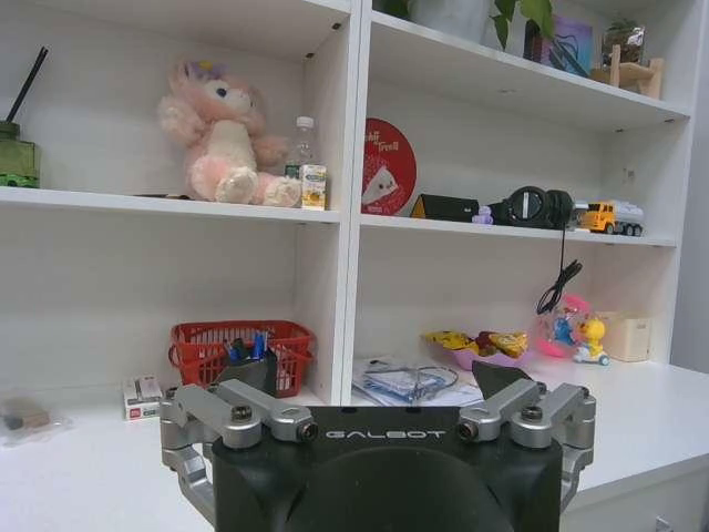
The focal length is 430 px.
By my estimate, the point at [60, 458] is 21.8 inches from the camera.
By my estimate, the point at [239, 297] is 35.7 inches from the camera.
By my estimate, the point at [490, 170] is 45.7 inches from the camera.
By my estimate, the point at [533, 73] is 35.6 inches from the camera.
By my estimate, the point at [93, 170] is 30.5 inches from the camera.
By my estimate, the point at [588, 157] is 51.9 inches from the camera.
From where the picture was taken, the point at [548, 217] is about 37.9 inches away.
